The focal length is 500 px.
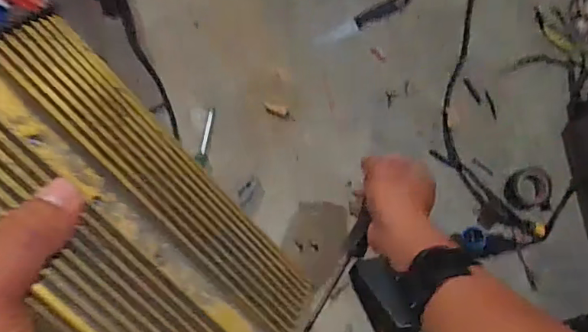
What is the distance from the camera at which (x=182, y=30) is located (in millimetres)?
717

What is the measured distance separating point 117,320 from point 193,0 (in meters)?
0.586

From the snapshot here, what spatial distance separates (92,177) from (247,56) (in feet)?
1.644

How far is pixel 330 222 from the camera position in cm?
70.0

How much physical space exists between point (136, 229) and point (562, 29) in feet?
2.344

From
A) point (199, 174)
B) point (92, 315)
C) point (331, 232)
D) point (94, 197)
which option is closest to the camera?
point (92, 315)

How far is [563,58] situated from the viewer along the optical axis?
733 mm

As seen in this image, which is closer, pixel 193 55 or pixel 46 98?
pixel 46 98

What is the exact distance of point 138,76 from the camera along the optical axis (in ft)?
2.331

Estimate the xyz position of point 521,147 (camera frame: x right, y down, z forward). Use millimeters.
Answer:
(325, -26, 721)

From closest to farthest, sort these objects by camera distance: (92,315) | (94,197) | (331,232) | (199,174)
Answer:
(92,315) < (94,197) < (199,174) < (331,232)

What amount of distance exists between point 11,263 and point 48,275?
2.7 centimetres

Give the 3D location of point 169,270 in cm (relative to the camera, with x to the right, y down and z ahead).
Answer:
(-6.3, 5.3, 25.1)

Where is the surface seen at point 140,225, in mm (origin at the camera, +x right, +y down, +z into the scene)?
(-78, 30, 253)

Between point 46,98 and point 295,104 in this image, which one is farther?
point 295,104

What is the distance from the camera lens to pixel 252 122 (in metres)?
0.709

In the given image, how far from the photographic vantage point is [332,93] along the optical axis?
721 millimetres

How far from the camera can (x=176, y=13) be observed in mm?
717

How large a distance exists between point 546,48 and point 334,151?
342mm

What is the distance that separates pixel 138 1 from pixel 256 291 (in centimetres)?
57.7

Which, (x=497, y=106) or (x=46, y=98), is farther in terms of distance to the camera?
(x=497, y=106)

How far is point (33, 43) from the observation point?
0.242m

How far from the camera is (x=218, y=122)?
702 millimetres
